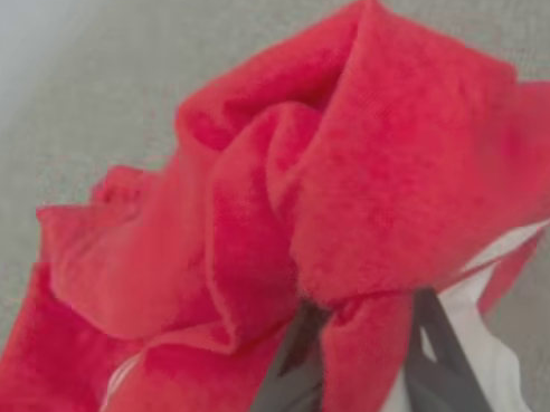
How far off is point x=540, y=69 from whoever took this picture? Tell me briefly.
Maybe 26.0cm.
camera to point x=5, y=21 distance pls
Tell me briefly.
About 49.1cm from the camera.
Is the gap between the camera and point x=531, y=285 smaller than 31cm? Answer yes or no.
Yes.
What's the range from the camera to point x=25, y=164? Tell me briefly.
Looks like 31.6cm.
